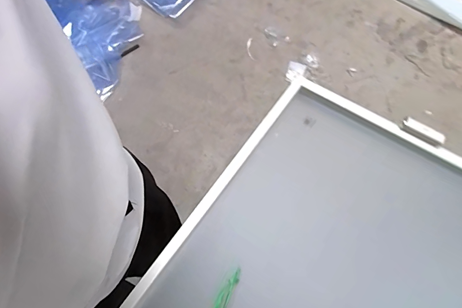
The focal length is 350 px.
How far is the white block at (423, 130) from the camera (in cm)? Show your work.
Opposite edges: (402, 121), (444, 142)
True size ≈ 6.1 cm
Apparent size = √((444 - 402)² + (142 - 121)²) = 47 px
Distance = focal length × true size / apparent size = 350 × 6.1 / 47 = 45.4 cm
